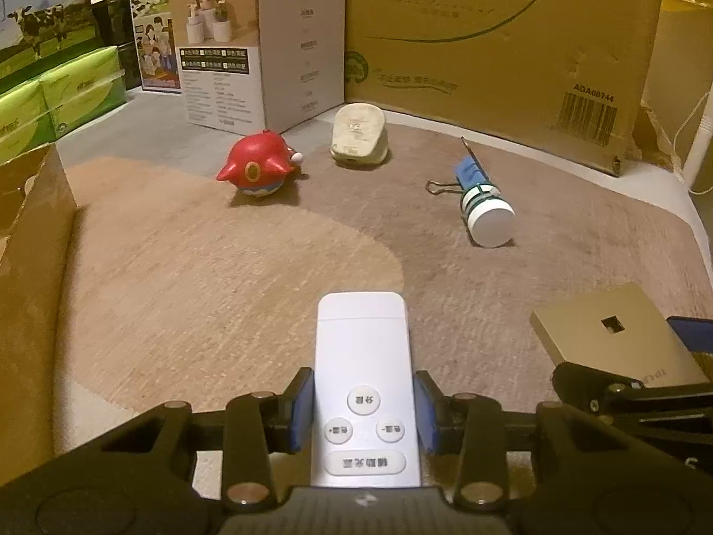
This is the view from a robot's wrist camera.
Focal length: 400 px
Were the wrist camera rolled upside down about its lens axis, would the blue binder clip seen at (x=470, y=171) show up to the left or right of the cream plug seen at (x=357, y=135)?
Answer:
left
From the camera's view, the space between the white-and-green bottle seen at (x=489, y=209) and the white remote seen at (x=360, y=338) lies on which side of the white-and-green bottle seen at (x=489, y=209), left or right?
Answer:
left
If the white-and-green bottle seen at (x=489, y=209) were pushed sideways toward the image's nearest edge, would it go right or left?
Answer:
right
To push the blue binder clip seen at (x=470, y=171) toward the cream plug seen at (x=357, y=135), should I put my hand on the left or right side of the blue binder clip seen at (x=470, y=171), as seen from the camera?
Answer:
right
